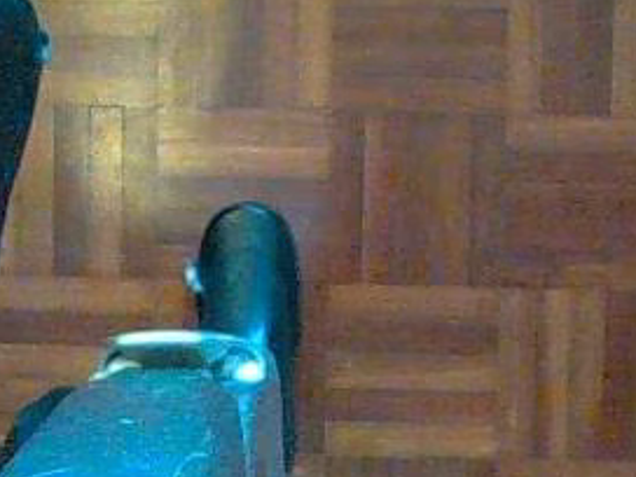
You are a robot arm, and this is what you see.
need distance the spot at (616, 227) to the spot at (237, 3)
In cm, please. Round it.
31
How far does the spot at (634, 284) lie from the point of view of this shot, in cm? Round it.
67
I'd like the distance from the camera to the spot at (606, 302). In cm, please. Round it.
68
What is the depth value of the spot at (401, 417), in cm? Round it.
71
